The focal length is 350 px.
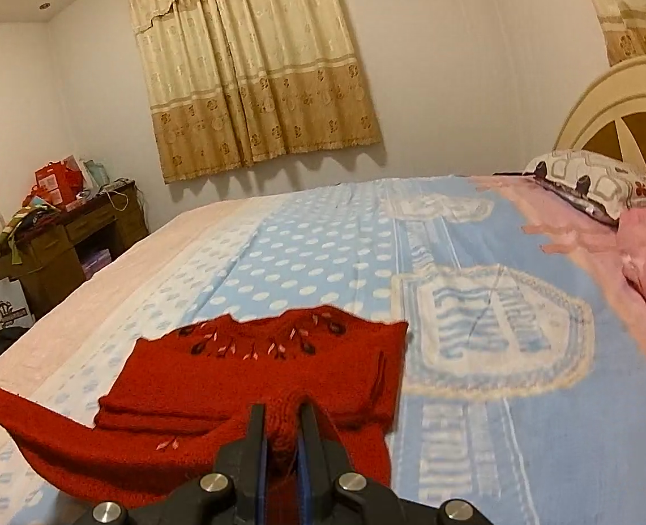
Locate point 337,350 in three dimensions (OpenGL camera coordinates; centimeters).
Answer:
(1.9, -11.3, -43.8)

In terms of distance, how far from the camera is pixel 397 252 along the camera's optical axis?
71.4 centimetres

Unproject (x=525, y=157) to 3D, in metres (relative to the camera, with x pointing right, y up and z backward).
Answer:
(1.329, 0.734, -1.939)

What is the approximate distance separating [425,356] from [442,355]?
22 mm

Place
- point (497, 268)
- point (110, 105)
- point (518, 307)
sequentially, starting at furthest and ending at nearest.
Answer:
1. point (110, 105)
2. point (497, 268)
3. point (518, 307)

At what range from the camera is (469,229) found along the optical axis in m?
0.774

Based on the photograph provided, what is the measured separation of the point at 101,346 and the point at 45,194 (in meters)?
2.181

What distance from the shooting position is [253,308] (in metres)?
0.590

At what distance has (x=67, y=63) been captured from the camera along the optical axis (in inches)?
81.39

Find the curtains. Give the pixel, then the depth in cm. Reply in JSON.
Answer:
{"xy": [251, 58], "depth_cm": 194.2}

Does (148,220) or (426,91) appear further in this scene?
(148,220)

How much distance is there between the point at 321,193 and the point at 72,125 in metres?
2.510

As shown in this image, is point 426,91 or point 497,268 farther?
point 426,91

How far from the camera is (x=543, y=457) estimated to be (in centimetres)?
22.9

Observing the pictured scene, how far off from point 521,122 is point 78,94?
10.920ft

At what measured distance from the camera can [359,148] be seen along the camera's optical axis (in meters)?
2.180

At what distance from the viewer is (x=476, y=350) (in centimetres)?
40.4

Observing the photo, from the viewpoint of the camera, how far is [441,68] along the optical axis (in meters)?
1.865
